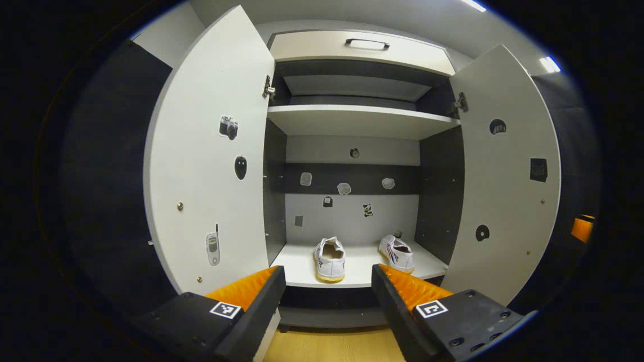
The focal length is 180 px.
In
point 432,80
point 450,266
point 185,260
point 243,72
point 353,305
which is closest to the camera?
point 185,260

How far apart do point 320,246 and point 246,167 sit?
1.015ft

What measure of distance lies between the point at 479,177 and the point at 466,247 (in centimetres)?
18.4

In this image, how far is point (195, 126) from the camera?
154mm

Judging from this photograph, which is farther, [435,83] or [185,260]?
[435,83]

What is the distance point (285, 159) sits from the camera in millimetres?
615

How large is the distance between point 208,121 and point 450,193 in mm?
545

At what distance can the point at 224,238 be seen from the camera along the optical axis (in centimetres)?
21.2

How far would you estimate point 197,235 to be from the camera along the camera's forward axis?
0.157 meters

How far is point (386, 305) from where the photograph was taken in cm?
8.8

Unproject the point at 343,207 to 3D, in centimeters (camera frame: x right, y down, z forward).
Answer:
(7.4, 10.8, 62.7)

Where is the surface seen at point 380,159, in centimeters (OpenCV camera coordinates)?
(21.1, -8.7, 62.0)

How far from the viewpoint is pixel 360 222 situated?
2.055 feet

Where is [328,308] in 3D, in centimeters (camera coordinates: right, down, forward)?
(1.6, 45.9, 43.9)

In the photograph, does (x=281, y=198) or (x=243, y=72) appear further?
(x=281, y=198)

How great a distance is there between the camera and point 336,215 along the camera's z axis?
62.8cm

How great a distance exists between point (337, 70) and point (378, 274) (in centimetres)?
52.1

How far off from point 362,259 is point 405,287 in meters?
0.440

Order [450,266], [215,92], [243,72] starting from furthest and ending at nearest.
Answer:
[450,266]
[243,72]
[215,92]

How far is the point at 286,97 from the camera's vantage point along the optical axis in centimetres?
53.3

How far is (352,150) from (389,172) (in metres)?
0.161

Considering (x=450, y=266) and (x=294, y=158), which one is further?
(x=294, y=158)

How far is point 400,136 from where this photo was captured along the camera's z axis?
0.561 meters
